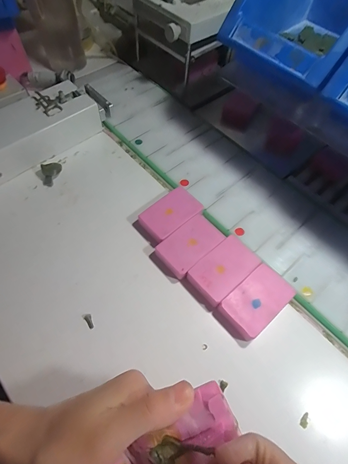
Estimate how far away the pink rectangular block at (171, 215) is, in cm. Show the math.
Opposite edges: (146, 231), (193, 197)
True size ≈ 6.9 cm
Apparent size = √((193 − 146)² + (231 − 197)²) = 58 px
Focal length ≈ 280 px
Distance from the camera = focal length × true size ÷ apparent size = 280 × 6.9 ÷ 58 = 33.3 cm
